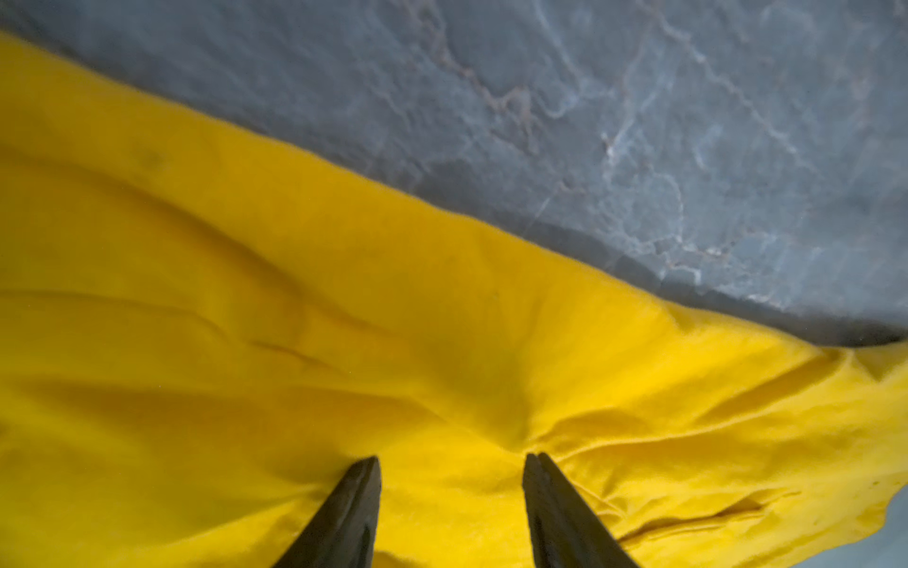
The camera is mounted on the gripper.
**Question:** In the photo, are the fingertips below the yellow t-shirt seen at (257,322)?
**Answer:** Yes.

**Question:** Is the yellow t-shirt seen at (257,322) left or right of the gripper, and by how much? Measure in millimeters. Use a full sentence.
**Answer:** The horizontal offset in the image from the tool tip to the yellow t-shirt seen at (257,322) is 44 millimeters left.

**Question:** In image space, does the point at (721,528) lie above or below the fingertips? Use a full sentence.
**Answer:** In the shot, the point at (721,528) is below the fingertips.

